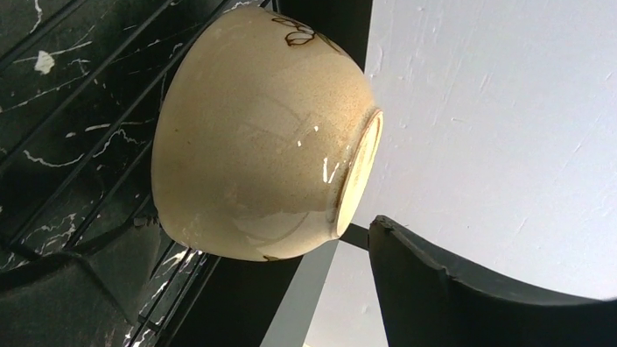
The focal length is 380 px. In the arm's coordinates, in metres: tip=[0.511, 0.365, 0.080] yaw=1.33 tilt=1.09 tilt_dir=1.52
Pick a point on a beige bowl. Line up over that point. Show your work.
Beige bowl: at (269, 124)
Where the gripper would land: (258, 221)
Error right in the image ≈ 0.006 m
Error up in the image ≈ 0.041 m
Image right, in the arm's axes = (cos(yaw), sin(yaw)) = (cos(1.33), sin(1.33)) = (0.238, 0.971)
Image up, in the arm's axes = (-sin(yaw), cos(yaw)) = (-0.971, 0.238)
Move = error right · image right + error up · image up = 0.006 · (0.238, 0.971) + 0.041 · (-0.971, 0.238) = (-0.038, 0.016) m
Target = tip + move = (0.511, 0.365) + (-0.038, 0.016) = (0.473, 0.381) m
Length of the move = √((-0.038)² + 0.016²) = 0.041 m
Already lined up (within 0.02 m)? 0.041 ≥ 0.02, so no
